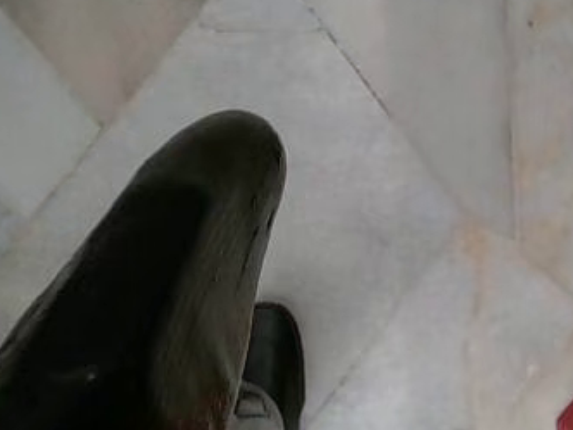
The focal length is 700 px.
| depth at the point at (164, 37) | 0.663 meters |
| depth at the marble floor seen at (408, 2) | 0.638 meters |
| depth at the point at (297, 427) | 0.650 meters |
